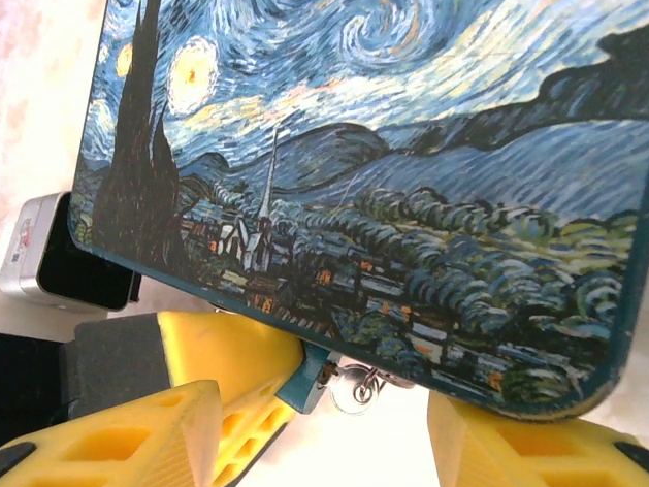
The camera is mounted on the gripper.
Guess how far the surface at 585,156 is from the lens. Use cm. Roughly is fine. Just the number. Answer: 6
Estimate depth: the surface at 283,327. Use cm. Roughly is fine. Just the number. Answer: 9
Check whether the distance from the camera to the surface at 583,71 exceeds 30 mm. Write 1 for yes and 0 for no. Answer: 1
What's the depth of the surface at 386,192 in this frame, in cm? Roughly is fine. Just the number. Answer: 8
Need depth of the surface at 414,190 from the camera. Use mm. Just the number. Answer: 77
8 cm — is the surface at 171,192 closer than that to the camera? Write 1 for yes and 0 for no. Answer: 0
